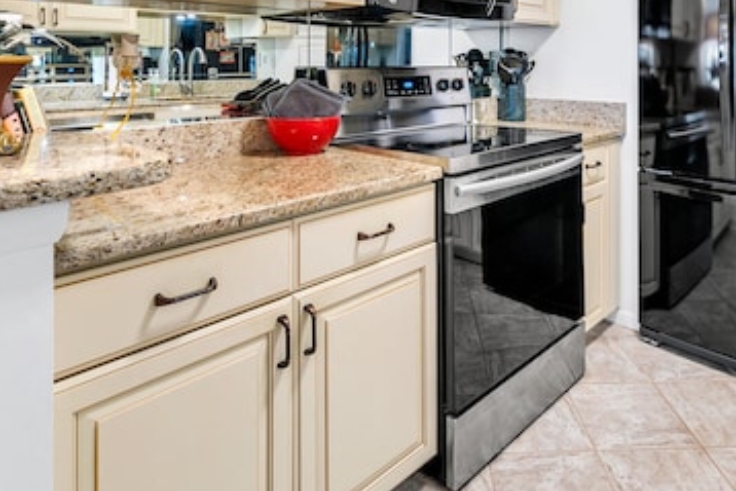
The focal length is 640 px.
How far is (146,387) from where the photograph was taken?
116cm

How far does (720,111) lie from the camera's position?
7.34ft

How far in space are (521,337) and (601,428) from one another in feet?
1.44

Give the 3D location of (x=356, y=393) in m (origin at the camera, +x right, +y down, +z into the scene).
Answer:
(-0.02, 0.34, 1.54)

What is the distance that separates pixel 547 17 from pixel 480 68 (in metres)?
0.39

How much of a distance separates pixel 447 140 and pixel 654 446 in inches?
46.9

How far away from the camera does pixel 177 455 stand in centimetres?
121

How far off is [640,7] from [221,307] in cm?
217

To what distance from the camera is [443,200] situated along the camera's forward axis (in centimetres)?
169

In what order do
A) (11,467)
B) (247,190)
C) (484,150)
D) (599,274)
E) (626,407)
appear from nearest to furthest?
(11,467) < (247,190) < (484,150) < (626,407) < (599,274)

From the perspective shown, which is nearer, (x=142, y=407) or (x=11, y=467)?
(x=11, y=467)

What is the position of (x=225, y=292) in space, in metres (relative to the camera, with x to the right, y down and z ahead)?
(-0.26, 0.08, 1.24)

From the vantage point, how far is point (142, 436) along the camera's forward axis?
3.82ft

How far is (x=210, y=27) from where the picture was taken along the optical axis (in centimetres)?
189

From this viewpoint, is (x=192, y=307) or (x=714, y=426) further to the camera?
(x=714, y=426)

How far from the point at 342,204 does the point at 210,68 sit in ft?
2.50

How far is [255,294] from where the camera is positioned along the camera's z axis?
4.25ft

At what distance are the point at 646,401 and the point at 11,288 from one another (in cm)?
207

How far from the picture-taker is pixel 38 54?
1.59 meters

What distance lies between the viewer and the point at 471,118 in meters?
2.70

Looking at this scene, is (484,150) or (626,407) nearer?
(484,150)

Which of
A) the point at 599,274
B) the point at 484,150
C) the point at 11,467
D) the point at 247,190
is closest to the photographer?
the point at 11,467

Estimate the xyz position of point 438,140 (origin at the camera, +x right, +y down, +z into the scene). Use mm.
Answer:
(250, -366, 2158)
